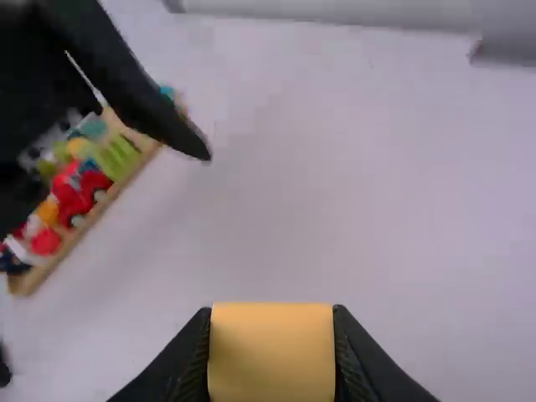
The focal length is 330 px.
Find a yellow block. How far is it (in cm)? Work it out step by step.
Pixel: (272, 351)
Endpoints: (210, 352), (333, 352)
Span in pixels = 333 - 210 = 123 px
True span ≈ 3.0 cm
Distance = focal length × true span / span in pixels = 330 × 3.0 / 123 = 8.0 cm
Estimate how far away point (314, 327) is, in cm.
8.2
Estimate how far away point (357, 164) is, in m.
0.30
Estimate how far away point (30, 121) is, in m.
0.14
